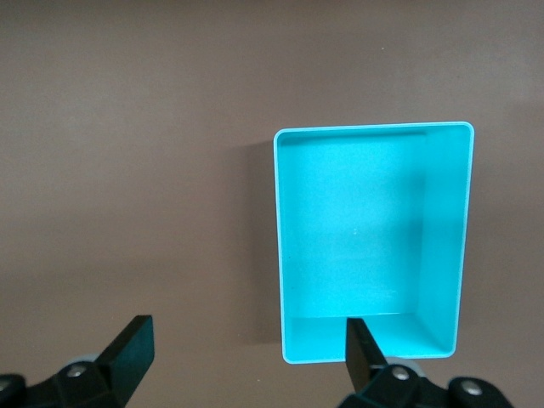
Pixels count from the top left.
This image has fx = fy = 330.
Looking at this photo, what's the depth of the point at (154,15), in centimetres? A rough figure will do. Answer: 46 centimetres.
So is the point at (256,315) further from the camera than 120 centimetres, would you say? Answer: No.
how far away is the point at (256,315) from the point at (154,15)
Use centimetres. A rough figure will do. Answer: 48 centimetres.
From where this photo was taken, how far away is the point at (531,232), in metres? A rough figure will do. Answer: 0.52 metres.
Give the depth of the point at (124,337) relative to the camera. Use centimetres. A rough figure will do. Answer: 13 centimetres.
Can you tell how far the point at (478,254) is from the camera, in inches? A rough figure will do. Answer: 21 inches.
